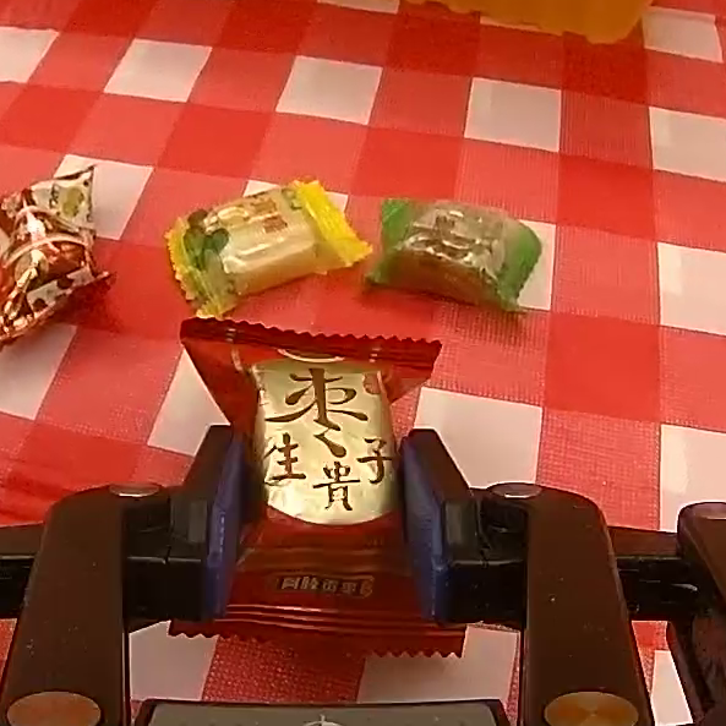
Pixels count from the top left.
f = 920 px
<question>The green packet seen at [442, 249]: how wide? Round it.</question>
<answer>Probably around 1 inch.</answer>
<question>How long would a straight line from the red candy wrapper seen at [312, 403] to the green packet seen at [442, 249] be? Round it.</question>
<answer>3 inches or so.</answer>
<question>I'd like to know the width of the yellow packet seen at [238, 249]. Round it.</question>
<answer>I'd say 1 inch.</answer>
